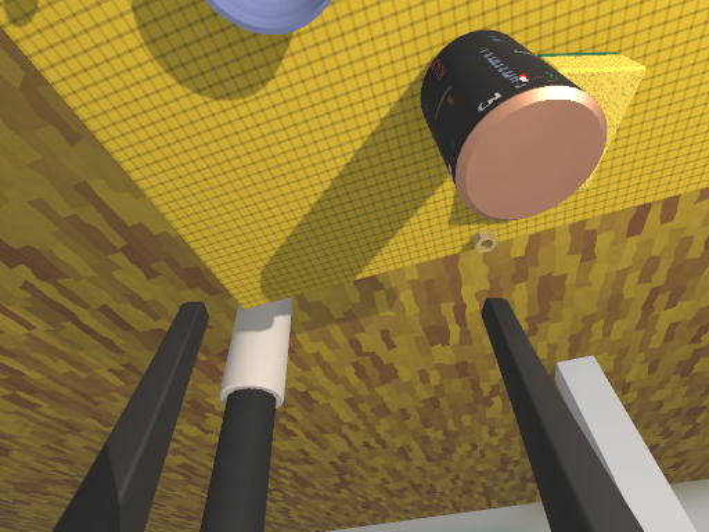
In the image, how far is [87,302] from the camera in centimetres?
134.2

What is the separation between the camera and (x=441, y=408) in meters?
2.095

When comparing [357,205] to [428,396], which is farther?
[428,396]

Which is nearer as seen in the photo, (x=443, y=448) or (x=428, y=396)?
(x=428, y=396)

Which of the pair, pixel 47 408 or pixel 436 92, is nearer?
pixel 436 92

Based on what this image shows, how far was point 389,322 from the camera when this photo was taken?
151.6 centimetres

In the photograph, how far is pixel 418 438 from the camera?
2.387 meters

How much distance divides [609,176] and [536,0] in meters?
0.167

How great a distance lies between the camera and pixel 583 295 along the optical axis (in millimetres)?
1463

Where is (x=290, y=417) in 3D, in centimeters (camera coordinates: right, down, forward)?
(-35.9, 84.5, 208.0)

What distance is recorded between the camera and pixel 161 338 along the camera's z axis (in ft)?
4.966

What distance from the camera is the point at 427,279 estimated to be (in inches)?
53.13

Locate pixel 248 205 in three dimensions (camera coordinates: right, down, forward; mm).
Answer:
(-92, -52, 325)

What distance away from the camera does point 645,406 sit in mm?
2227

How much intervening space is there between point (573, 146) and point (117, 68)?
0.917ft

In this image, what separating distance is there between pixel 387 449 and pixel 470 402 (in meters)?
0.763

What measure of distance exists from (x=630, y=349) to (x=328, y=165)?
6.667ft
